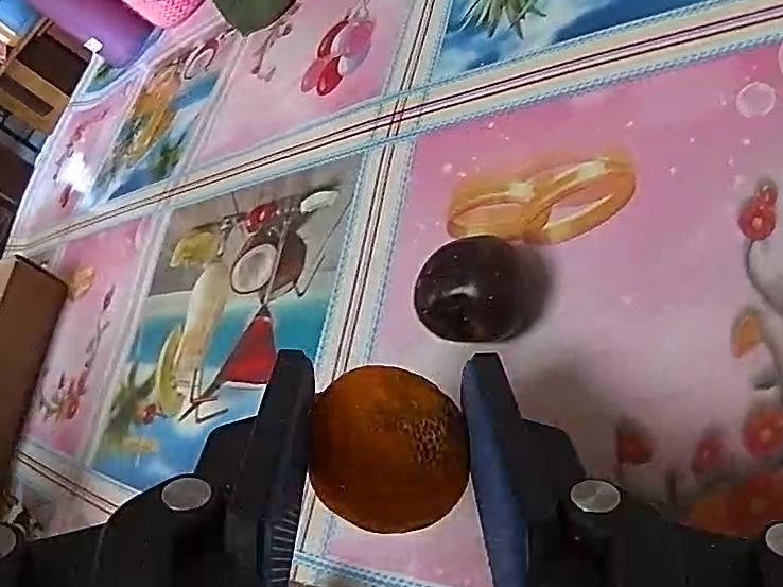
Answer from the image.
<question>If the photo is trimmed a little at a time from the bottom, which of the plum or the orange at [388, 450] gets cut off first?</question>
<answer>the orange</answer>
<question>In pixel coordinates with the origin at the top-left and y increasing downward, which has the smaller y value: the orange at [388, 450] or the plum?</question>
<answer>the plum</answer>
